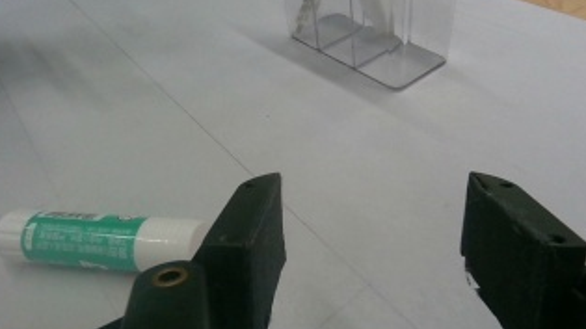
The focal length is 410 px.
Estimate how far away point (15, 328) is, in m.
0.17
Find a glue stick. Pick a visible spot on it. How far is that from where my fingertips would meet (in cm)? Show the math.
Where the fingertips would meet: pixel (369, 212), depth ≈ 11.2 cm
Glue stick: pixel (84, 240), depth ≈ 17.5 cm
Ahead = object depth - fingertip depth = 17.5 - 11.2 = 6.3 cm
Right of the fingertips ≈ -11.9 cm
Down from the fingertips ≈ 1.7 cm
Straight-line distance = √(ahead² + right² + down²) = √(6.3² + (-11.9)² + 1.7²) = 13.6 cm
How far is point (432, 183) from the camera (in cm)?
21.7
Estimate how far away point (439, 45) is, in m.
0.28
